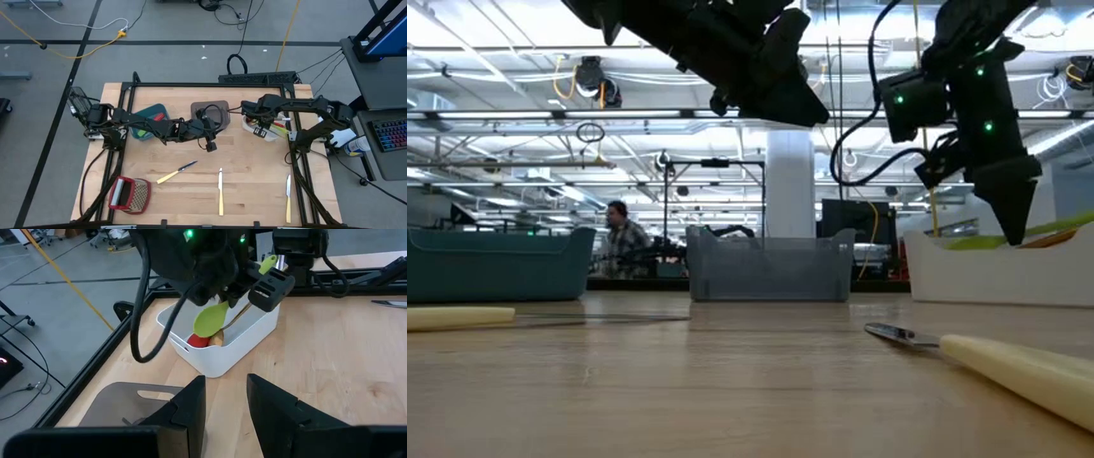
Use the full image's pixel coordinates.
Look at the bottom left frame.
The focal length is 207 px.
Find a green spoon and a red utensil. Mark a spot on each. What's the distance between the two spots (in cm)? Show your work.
Green spoon: pixel (210, 319), depth ≈ 33.0 cm
Red utensil: pixel (198, 340), depth ≈ 36.3 cm
Difference in the image plane ≈ 3.8 cm
Depth difference = 36.3 - 33.0 = 3.3 cm
Distance = √(difference in the image plane² + depth difference²) = √(3.8² + 3.3²) = 5.0 cm
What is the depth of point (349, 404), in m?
0.262
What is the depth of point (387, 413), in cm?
24.5
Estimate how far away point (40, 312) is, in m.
2.794
